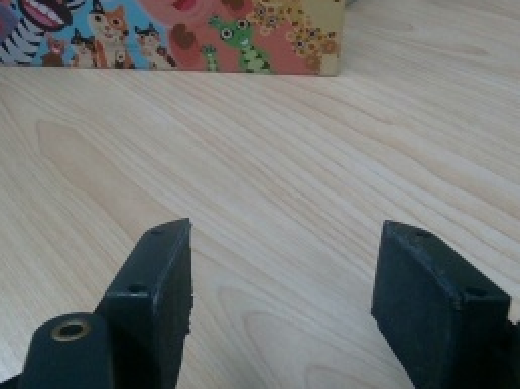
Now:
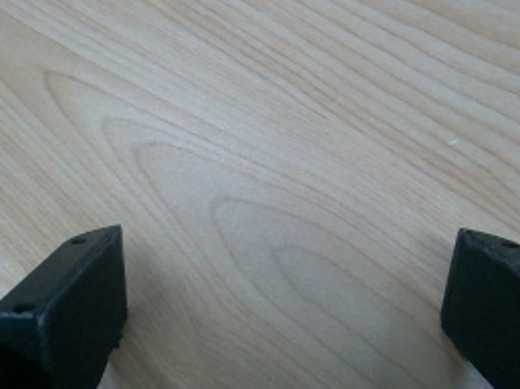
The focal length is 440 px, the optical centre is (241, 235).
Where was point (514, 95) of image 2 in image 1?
out of view
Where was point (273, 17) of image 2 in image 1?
[351, 201]
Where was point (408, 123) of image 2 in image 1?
hidden
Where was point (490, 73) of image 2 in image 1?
out of view
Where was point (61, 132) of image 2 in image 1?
hidden
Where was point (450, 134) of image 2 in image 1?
hidden
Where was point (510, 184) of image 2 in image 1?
out of view
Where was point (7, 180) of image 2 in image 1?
hidden
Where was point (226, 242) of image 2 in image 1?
out of view
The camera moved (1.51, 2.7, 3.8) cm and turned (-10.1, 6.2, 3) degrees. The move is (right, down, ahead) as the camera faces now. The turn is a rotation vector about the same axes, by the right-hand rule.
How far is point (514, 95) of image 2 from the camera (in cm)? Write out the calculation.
In image 1: out of view, so can't triangulate
Depth by eye ≈ 14.0 cm
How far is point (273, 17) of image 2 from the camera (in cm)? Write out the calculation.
In image 1: (351, 201)
Lens distortion: small
Without the rotation = (351, 201) rotated by (10.1, -6.2, -3) degrees = (300, 118)
Parallax in y = 118 - 17 = 101 px
Pixels from centre = 118 - 235 = -117 px
Depth = (focal length · move down - pixels from centre · move ahead) / parallax = (440 · 2.7 - (-117) · 3.8) / 101 = (1188 - (-444.6)) / 101 = 1632.6 / 101 = 16.2 cm
